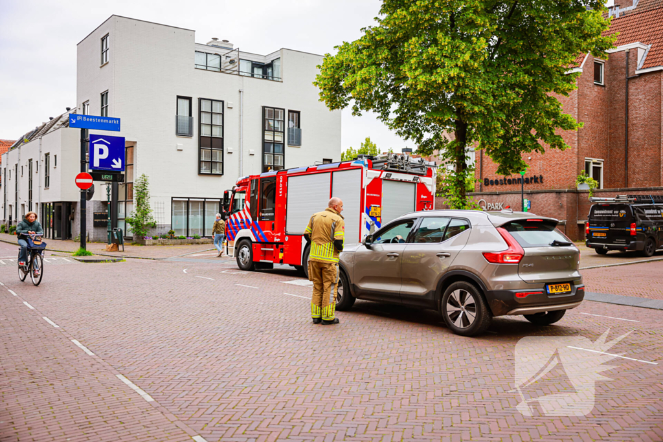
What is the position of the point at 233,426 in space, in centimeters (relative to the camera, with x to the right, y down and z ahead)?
(-75, 157, 411)

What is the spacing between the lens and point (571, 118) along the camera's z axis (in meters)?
17.9

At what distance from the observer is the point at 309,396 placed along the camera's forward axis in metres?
4.81

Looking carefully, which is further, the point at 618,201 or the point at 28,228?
the point at 618,201

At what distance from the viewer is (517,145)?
56.2ft

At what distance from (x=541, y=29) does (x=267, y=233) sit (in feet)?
33.4

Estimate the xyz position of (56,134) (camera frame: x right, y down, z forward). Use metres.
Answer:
(-17.66, -5.52, 34.62)

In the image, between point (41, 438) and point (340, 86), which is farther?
point (340, 86)

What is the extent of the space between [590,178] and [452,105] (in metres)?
18.7

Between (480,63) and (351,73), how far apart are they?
429cm

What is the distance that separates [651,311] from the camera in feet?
31.4

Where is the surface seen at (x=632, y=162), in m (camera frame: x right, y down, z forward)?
(18.19, -3.52, 32.59)

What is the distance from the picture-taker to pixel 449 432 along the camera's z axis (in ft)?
13.2

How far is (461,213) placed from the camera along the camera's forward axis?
25.3 feet

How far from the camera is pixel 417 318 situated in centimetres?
863

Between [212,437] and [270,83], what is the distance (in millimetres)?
32536

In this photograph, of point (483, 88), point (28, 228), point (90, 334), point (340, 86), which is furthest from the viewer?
point (340, 86)

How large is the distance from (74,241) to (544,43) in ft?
93.6

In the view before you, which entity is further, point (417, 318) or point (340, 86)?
point (340, 86)

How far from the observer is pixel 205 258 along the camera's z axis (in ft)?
69.7

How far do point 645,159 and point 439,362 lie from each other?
31.7 meters

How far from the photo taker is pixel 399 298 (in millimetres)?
8133

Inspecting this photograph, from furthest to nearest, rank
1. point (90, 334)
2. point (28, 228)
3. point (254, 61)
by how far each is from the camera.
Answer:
point (254, 61) → point (28, 228) → point (90, 334)
